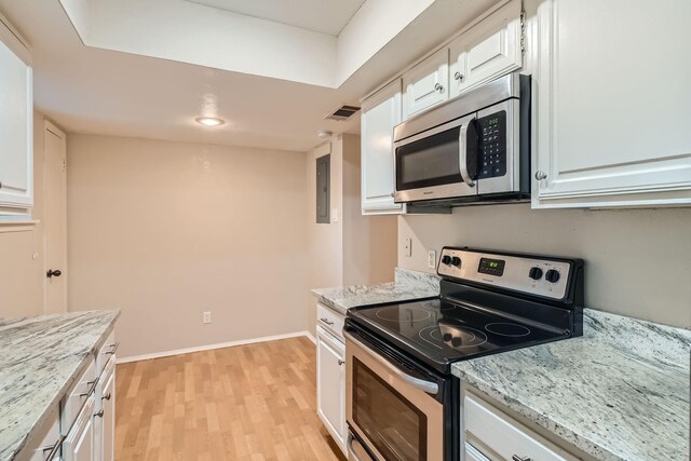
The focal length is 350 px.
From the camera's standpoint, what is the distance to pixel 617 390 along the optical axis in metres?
0.91

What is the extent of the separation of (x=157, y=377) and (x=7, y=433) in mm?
2514

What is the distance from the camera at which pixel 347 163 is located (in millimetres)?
3273

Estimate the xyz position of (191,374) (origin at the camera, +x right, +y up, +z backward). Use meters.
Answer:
(-1.35, -1.26, -3.10)

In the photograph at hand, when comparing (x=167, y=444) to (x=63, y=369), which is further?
(x=167, y=444)

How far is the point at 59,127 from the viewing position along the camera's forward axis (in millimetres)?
2938

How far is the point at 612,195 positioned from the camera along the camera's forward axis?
983mm

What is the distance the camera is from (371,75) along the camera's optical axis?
75.5 inches

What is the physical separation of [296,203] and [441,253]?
236 centimetres

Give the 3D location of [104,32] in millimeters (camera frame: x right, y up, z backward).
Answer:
(-1085, 888, -1580)

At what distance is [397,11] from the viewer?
151 centimetres

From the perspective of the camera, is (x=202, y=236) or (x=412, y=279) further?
(x=202, y=236)

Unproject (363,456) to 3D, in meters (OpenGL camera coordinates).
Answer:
(0.08, -1.04, -1.62)

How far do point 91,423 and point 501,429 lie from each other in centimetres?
147

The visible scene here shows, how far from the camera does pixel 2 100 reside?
51.5 inches

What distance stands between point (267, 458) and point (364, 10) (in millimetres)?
2484

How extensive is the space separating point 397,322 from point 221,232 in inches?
106

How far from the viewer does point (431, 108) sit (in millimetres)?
1563

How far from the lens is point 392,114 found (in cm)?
194

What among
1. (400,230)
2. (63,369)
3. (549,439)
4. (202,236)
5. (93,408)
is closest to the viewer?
(549,439)

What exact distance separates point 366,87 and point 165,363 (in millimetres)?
3049

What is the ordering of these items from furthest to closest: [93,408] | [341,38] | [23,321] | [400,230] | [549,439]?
[400,230] → [341,38] → [23,321] → [93,408] → [549,439]

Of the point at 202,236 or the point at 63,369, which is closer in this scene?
the point at 63,369
